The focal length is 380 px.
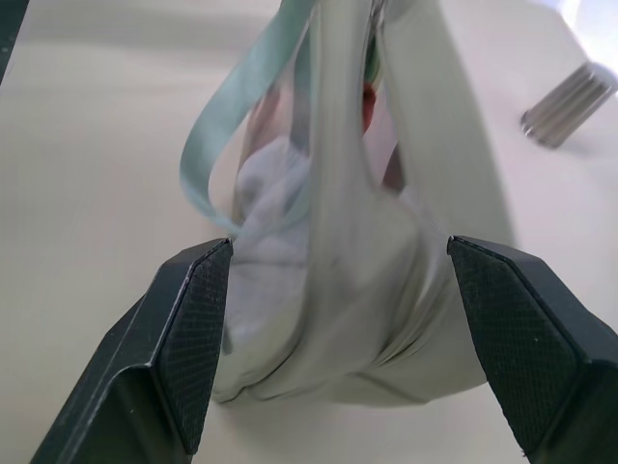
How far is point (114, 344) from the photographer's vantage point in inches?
2.39

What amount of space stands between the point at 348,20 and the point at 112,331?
111mm

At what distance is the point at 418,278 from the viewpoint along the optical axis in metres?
0.111

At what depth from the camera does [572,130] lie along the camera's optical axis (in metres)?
0.454

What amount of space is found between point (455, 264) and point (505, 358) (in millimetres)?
31

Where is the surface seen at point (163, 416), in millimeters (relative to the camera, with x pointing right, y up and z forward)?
(-23, -30, 61)

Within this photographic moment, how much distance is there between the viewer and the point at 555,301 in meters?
0.066

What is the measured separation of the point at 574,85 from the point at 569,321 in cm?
46.2

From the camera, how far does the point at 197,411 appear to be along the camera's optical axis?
2.79 inches

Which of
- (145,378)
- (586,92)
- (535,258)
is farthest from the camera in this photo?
(586,92)

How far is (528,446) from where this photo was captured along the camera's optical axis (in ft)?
0.223

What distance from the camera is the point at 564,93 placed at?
41.7 cm

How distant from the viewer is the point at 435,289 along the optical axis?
110mm

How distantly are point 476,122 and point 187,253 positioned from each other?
0.322 feet

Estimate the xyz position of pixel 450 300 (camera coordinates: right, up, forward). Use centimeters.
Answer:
(4.3, -2.0, 11.1)

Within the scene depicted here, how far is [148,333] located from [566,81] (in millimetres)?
510

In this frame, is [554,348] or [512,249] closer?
[554,348]

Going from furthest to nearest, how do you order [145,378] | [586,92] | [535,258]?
[586,92], [535,258], [145,378]

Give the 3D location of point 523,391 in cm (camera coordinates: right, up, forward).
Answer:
(4.1, -3.0, 7.0)

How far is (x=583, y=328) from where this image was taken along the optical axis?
6.1cm

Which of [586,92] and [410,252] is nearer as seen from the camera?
[410,252]

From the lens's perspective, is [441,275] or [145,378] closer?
[145,378]
